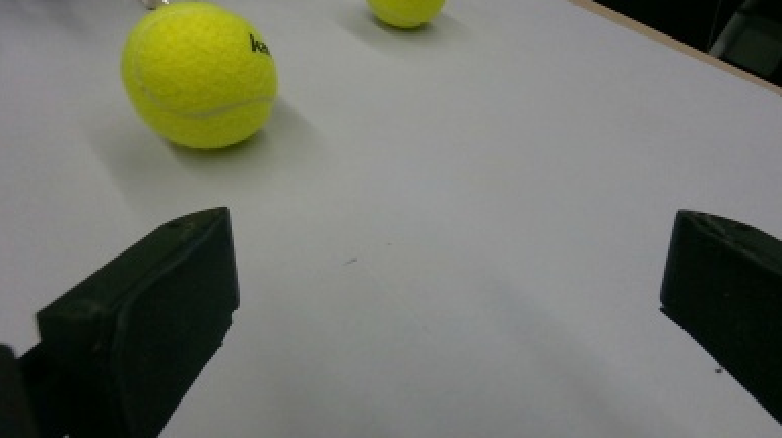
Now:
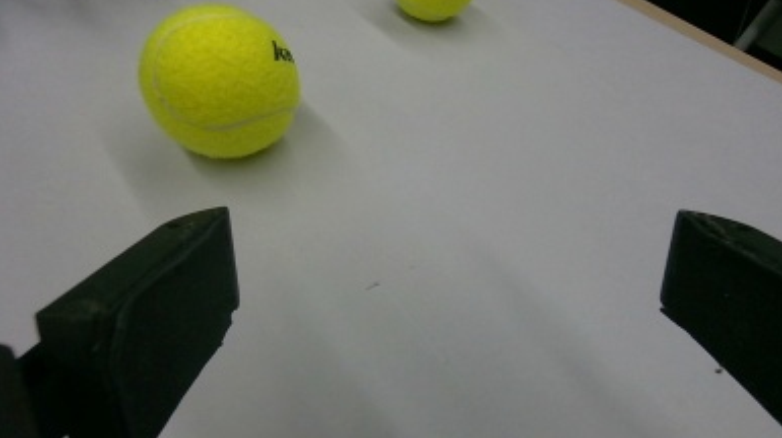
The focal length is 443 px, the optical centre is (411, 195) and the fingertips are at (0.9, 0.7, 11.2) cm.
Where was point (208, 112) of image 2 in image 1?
[188, 98]
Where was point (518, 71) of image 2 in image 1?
[491, 72]
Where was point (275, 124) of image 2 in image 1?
[254, 113]
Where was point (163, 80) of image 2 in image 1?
[144, 69]
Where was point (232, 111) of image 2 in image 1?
[212, 98]
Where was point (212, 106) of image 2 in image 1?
[191, 93]
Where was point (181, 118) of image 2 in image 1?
[162, 106]
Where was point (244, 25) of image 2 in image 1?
[222, 18]
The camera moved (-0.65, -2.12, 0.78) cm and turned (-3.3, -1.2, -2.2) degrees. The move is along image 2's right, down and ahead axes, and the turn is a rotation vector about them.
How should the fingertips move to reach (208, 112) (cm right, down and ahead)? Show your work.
Same point in image 1: (188, 98)
Lens distortion: small
Without the rotation = (188, 98) rotated by (3.3, 1.2, 2.2) degrees = (201, 64)
Shift in y = 64 - 112 = -48 px
Pixels from centre = 64 - 195 = -131 px
Depth = (focal length × move down - pixels from centre × move ahead) / shift = (443 × (-2.12) - (-131) × 0.78) / (-48) = (-939.16 - (-102.18)) / (-48) = -836.98 / (-48) = 17.4 cm
Right of the camera = (x - centre x) × depth / focal length = (208 - 411) × 17.4 / 443 = -8.0 cm
Down from the camera = (y - centre y) × depth / focal length = (112 - 195) × 17.4 / 443 = -3.3 cm
From the fingertips = (right, down, depth) - fingertips = (-8.0, -3.3, 17.4) - (0.9, 0.7, 11.2) = (-8.9, -4.0, 6.2) cm
Between the fingers? no
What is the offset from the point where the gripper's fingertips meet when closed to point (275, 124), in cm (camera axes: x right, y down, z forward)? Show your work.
Same point in image 1: (254, 113)
Lens distortion: small
Without the rotation = (254, 113) rotated by (3.3, 1.2, 2.2) degrees = (266, 81)
Shift in y = 81 - 124 = -43 px
Pixels from centre = 81 - 195 = -114 px
Depth = (focal length × move down - pixels from centre × move ahead) / shift = (443 × (-2.12) - (-114) × 0.78) / (-43) = (-939.16 - (-88.92)) / (-43) = -850.24 / (-43) = 19.8 cm
Right of the camera = (x - centre x) × depth / focal length = (275 - 411) × 19.8 / 443 = -6.1 cm
Down from the camera = (y - centre y) × depth / focal length = (124 - 195) × 19.8 / 443 = -3.2 cm
From the fingertips = (right, down, depth) - fingertips = (-6.1, -3.2, 19.8) - (0.9, 0.7, 11.2) = (-7.0, -3.9, 8.6) cm
Between the fingers? no
